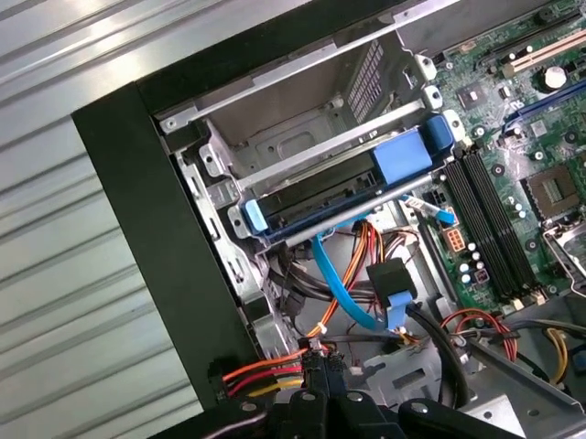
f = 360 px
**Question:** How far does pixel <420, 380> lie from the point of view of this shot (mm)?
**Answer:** 288mm.

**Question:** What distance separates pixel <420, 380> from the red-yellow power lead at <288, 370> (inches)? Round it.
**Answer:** 6in.

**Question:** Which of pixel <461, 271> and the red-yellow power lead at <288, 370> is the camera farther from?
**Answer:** Pixel <461, 271>.

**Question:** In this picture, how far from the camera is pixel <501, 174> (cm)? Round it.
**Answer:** 33cm.

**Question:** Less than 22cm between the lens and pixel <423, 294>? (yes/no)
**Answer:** No.

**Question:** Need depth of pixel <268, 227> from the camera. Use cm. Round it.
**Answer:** 19cm.

